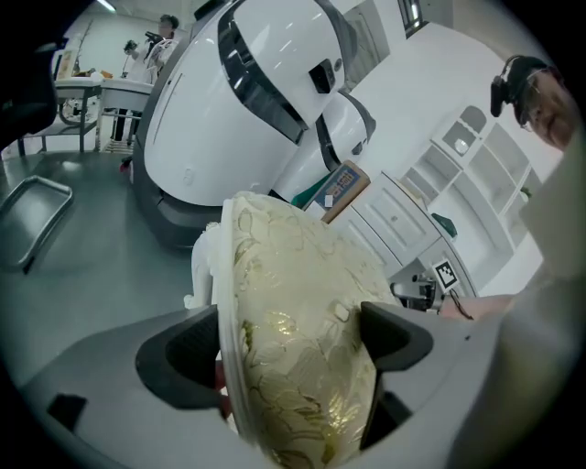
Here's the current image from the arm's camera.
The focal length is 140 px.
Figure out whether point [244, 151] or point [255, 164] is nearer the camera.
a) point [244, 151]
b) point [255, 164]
a
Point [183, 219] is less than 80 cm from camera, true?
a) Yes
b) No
a
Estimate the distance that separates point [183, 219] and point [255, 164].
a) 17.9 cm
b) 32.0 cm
b
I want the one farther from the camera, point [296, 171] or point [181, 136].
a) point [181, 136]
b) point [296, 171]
b
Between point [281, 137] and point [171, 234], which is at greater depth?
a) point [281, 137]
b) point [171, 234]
a
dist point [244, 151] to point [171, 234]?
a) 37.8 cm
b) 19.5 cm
a
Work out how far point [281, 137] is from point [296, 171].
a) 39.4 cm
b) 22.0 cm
a
